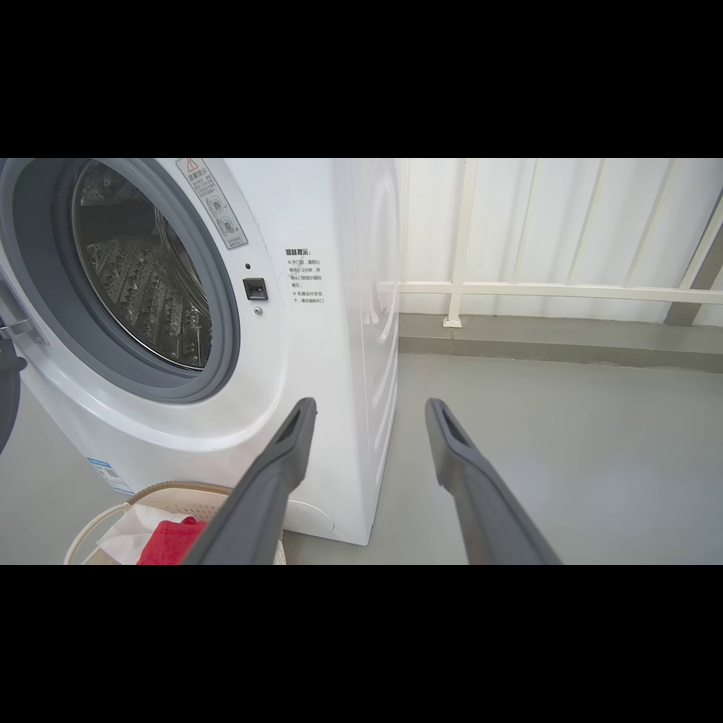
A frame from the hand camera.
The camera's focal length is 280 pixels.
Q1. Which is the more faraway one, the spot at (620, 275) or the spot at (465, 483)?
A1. the spot at (620, 275)

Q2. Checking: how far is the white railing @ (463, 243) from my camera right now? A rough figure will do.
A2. 98cm

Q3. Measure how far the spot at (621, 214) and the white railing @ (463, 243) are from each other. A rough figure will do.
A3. 54cm

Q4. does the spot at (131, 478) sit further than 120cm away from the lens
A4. no

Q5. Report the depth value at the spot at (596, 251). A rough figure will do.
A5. 96cm

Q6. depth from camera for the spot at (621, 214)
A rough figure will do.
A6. 89cm

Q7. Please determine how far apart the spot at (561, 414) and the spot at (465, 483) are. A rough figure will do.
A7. 91cm

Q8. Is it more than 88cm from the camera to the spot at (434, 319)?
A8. yes

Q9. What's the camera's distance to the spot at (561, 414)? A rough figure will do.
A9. 79cm

